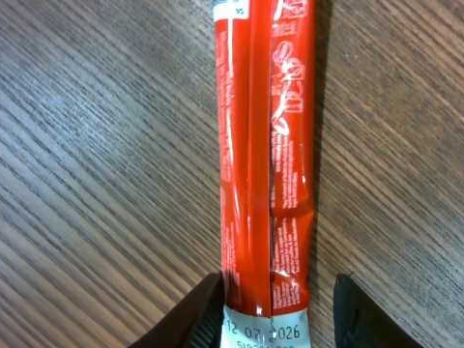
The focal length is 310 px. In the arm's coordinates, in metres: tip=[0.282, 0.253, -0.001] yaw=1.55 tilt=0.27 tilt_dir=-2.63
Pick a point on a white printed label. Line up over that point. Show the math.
White printed label: at (249, 332)
Spot straight below the gripper: (277, 288)
Error right in the picture: about -0.008 m
Error up in the picture: about -0.011 m
Picture right, in the arm's axes = (cos(yaw), sin(yaw)) = (cos(1.55), sin(1.55)) = (0.021, 1.000)
Picture up, in the arm's axes = (-sin(yaw), cos(yaw)) = (-1.000, 0.021)
Move = error right * picture right + error up * picture up = -0.008 * (0.021, 1.000) + (-0.011) * (-1.000, 0.021) = (0.011, -0.008) m
Goal = tip + move = (0.282, 0.253) + (0.011, -0.008) = (0.293, 0.245) m
Distance to move = sqrt(0.011^2 + (-0.008)^2) = 0.014 m
Lined up before moving (within 0.02 m)? 0.014 < 0.02, so yes
